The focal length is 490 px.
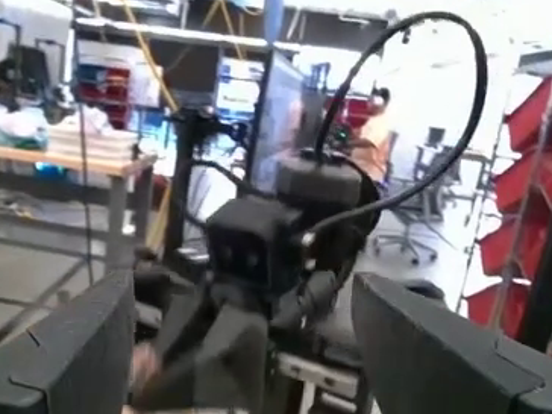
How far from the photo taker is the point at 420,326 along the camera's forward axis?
8.2 centimetres

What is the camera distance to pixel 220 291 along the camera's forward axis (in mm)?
305

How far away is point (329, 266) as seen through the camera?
13.60 inches

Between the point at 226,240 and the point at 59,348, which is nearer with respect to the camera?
the point at 59,348

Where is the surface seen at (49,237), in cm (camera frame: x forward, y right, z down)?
(312.1, -152.0, 20.4)

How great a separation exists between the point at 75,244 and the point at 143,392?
10.149 ft

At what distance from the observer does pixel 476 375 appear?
0.227ft

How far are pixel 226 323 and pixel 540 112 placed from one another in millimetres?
2402

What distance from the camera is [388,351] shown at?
9.2 centimetres

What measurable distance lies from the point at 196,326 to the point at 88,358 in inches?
9.09

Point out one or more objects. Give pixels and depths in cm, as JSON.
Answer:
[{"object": "scrap", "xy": [149, 372], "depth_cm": 24.4}]

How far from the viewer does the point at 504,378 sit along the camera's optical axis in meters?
0.07

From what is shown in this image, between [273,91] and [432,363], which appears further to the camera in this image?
[273,91]

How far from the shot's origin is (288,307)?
0.30 metres

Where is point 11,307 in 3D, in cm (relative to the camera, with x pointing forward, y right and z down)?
(286.5, -165.0, 62.7)

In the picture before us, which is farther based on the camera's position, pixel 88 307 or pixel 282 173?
pixel 282 173

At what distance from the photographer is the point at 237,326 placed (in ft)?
0.91

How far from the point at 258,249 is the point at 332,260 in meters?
0.08
